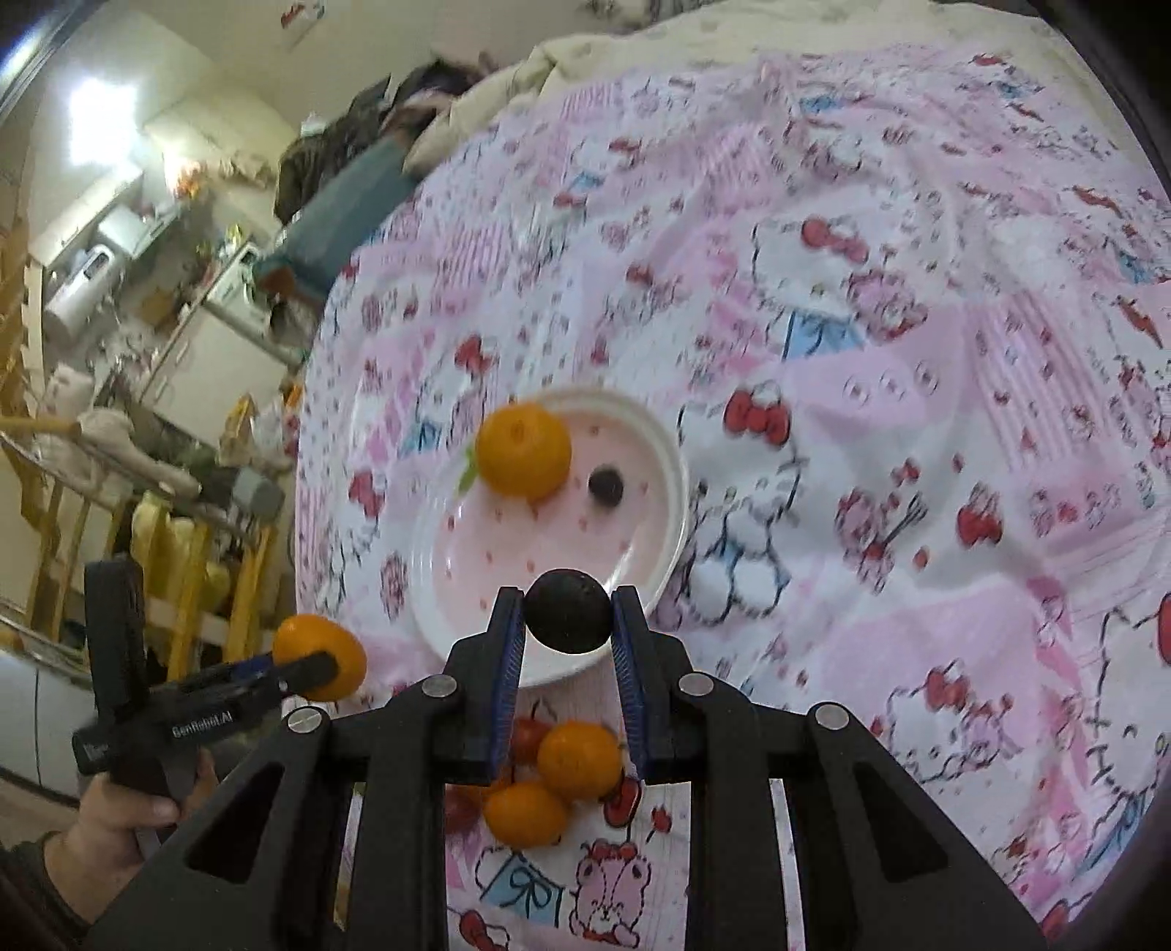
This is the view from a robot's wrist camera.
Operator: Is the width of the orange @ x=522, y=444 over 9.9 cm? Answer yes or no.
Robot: No
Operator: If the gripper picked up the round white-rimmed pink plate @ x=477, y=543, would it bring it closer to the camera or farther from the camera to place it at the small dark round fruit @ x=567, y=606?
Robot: Closer
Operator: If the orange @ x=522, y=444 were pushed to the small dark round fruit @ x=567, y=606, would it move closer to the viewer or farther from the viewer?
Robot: Closer
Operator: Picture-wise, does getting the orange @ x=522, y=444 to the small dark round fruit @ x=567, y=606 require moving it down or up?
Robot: Down
